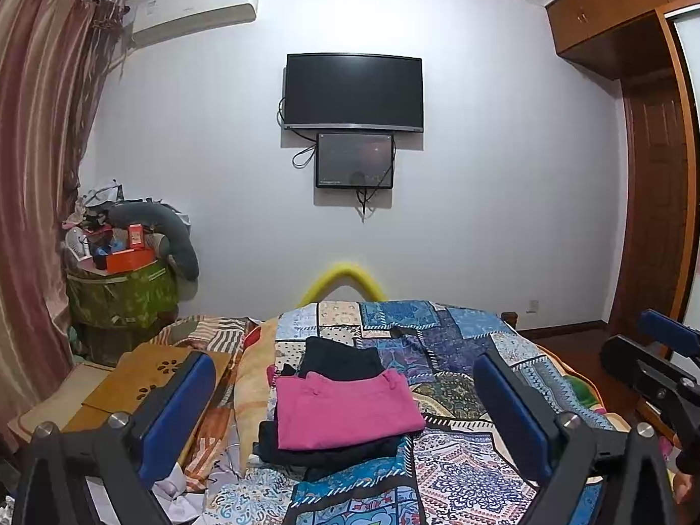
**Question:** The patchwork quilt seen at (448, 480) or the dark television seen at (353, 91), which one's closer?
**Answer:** the patchwork quilt

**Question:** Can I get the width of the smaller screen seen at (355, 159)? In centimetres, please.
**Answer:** 39.2 cm

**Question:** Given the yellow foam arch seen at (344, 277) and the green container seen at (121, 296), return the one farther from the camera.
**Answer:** the yellow foam arch

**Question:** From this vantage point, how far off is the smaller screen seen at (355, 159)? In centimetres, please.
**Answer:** 152.6 cm

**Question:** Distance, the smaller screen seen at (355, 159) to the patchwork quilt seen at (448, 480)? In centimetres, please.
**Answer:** 145.8 cm

